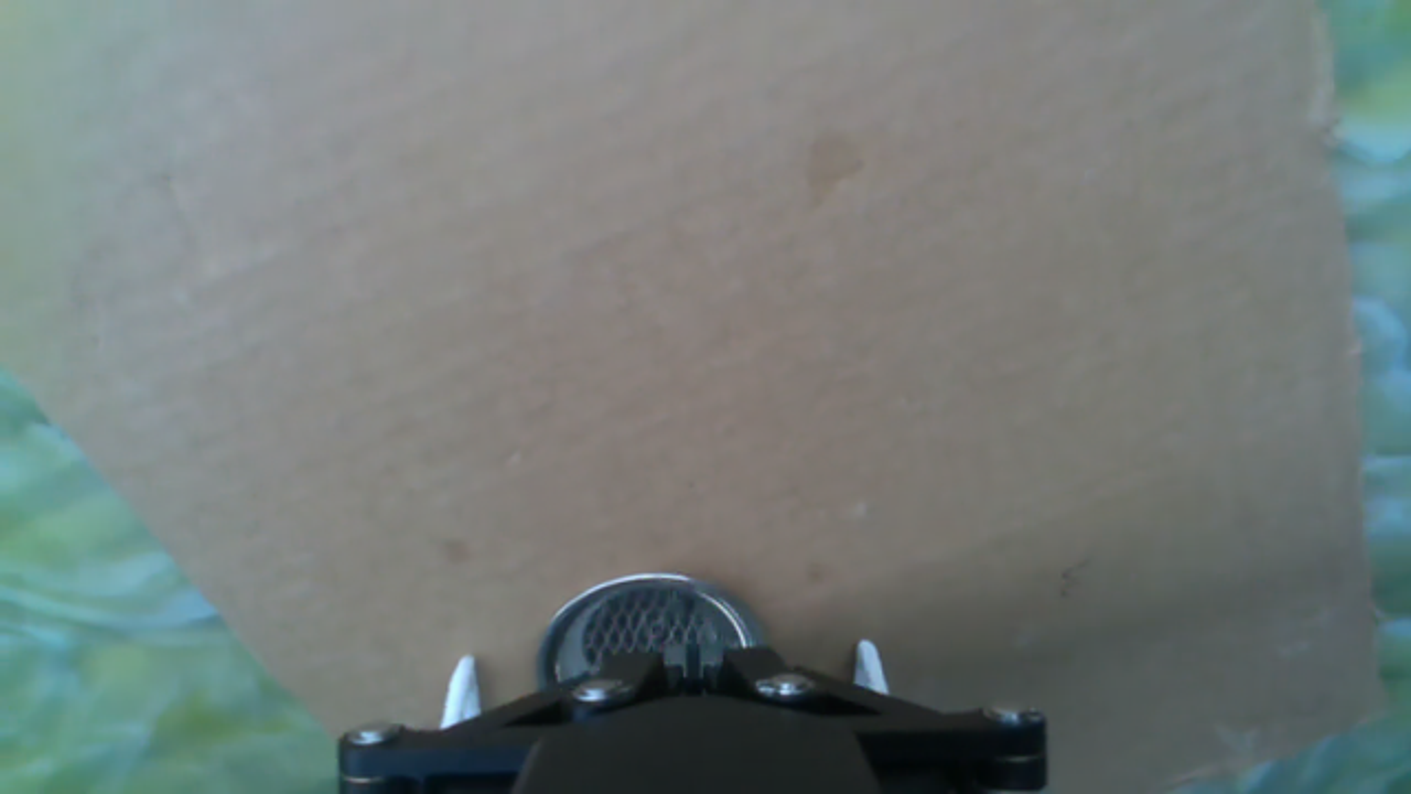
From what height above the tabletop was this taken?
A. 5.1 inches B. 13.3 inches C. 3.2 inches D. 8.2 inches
D. 8.2 inches
